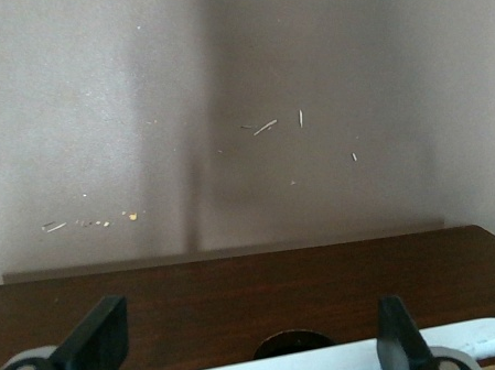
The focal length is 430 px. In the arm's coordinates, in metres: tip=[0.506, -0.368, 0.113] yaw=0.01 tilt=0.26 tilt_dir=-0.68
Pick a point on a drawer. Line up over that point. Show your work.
Drawer: pixel (255, 292)
Going straight down, the gripper lands at: (226, 197)
Gap right in the image ~ 0.010 m
Gap up in the image ~ -0.038 m
Image right, in the arm's axes = (cos(yaw), sin(yaw)) = (cos(0.01), sin(0.01)) = (1.000, 0.010)
Image up, in the arm's axes = (-sin(yaw), cos(yaw)) = (-0.010, 1.000)
Move = gap right * image right + gap up * image up = 0.010 * (1.000, 0.010) + (-0.038) * (-0.010, 1.000) = (0.010, -0.038) m
Target = tip + move = (0.506, -0.368) + (0.010, -0.038) = (0.516, -0.406) m
Length of the move = sqrt(0.010**2 + (-0.038)**2) = 0.039 m
Lined up before moving (within 0.02 m)? 0.039 >= 0.02, so no
